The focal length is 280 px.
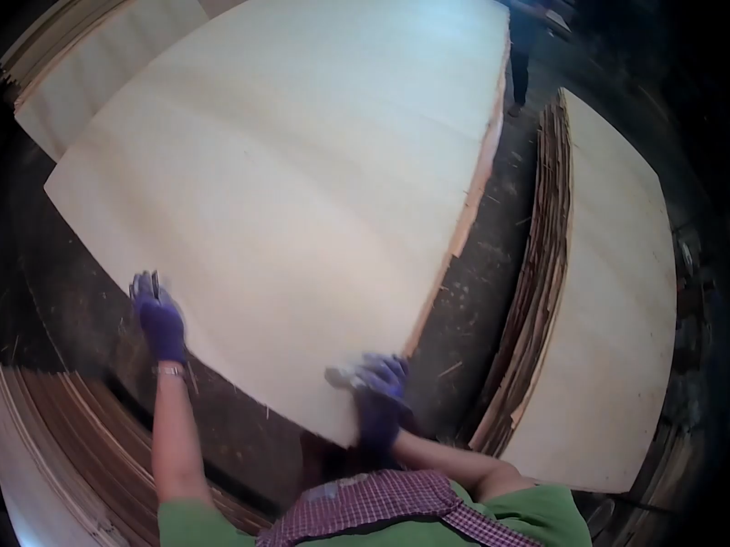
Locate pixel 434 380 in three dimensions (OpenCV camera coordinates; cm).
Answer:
(37.7, 56.1, 138.0)

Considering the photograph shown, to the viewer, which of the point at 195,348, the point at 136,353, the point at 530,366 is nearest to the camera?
the point at 195,348

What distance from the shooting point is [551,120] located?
145.9cm

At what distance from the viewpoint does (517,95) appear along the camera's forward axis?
1.833 meters

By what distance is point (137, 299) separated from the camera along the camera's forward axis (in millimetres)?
367

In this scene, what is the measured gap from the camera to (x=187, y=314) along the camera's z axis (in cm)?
39.7

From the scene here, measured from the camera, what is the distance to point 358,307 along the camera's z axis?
0.416 meters

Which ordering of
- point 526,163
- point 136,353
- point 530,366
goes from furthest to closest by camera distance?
point 526,163 → point 136,353 → point 530,366

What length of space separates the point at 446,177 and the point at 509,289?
42.36 inches

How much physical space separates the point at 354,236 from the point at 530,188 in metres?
1.755

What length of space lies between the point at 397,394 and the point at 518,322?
100.9 centimetres

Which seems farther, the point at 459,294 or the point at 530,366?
the point at 459,294

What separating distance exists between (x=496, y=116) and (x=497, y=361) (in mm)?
993

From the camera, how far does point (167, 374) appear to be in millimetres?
332

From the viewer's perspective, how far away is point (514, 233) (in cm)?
153.9

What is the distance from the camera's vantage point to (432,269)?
459 millimetres

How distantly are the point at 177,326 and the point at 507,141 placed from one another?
229.4cm

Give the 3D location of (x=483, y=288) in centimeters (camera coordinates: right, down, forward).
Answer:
(63.9, 8.2, 141.9)

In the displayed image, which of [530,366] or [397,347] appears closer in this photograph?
[397,347]

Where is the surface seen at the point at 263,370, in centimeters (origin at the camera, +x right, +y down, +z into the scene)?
(-14.9, 14.6, 38.3)

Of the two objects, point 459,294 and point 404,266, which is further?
point 459,294

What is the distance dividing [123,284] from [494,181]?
6.545ft

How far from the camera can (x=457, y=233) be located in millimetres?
487
